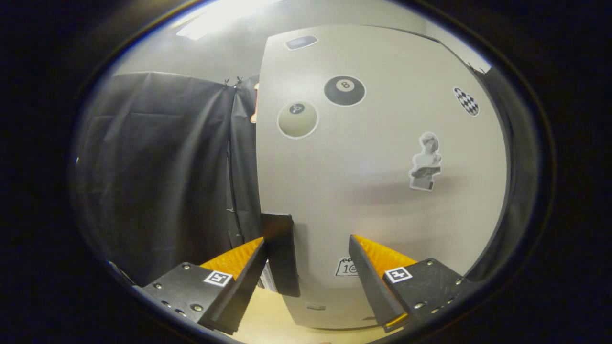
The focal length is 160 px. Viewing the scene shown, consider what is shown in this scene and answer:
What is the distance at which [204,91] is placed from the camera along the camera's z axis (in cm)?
63.4

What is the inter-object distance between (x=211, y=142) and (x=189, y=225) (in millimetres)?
525

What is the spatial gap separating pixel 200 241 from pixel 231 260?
0.795m

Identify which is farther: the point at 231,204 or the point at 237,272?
the point at 231,204

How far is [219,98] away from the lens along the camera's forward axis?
0.742m

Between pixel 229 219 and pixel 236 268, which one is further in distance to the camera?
pixel 229 219

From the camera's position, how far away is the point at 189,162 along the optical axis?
2.011ft

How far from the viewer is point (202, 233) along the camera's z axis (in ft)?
2.101

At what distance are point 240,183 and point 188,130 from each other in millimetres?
446

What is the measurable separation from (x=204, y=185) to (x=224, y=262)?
78.2cm

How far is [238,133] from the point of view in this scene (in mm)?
793

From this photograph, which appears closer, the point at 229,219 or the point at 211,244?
the point at 211,244

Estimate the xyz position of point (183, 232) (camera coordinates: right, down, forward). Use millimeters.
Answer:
(-618, 309, 535)

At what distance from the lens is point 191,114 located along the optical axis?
0.589 metres

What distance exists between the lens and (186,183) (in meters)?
0.595

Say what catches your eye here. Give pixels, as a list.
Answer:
- sticker-covered cabinet door (377,181)

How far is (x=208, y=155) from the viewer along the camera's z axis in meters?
0.715

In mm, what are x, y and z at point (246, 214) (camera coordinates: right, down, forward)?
(-346, 229, 795)
